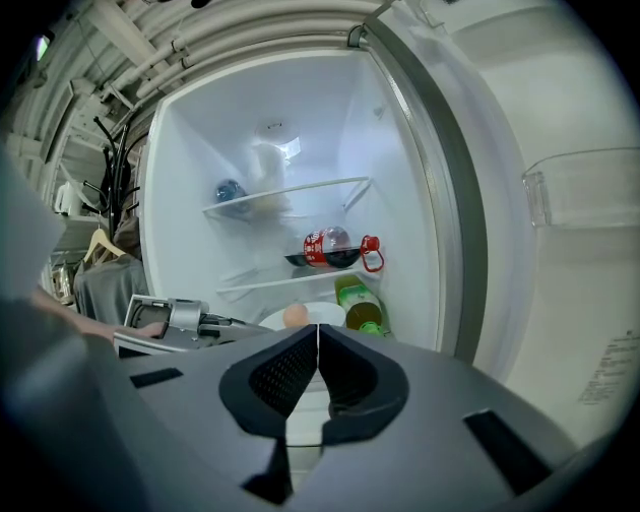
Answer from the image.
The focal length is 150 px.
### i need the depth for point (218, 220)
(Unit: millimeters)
376 millimeters

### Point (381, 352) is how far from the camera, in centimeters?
7.0 centimeters

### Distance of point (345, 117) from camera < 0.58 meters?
yes

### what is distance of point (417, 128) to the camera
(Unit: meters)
0.144 meters

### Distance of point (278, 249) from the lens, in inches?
23.5 inches

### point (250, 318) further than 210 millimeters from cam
yes

